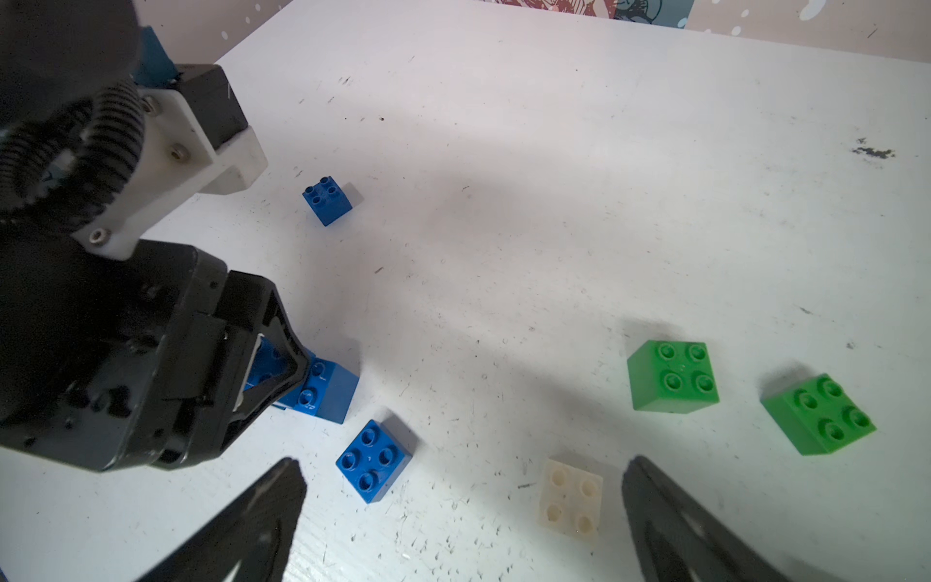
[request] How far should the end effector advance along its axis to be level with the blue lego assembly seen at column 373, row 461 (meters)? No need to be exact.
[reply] Approximately 0.07 meters.
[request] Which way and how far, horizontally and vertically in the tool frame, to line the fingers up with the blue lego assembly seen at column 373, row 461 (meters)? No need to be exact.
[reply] It's 0.06 meters left and 0.09 meters down in the gripper's frame.
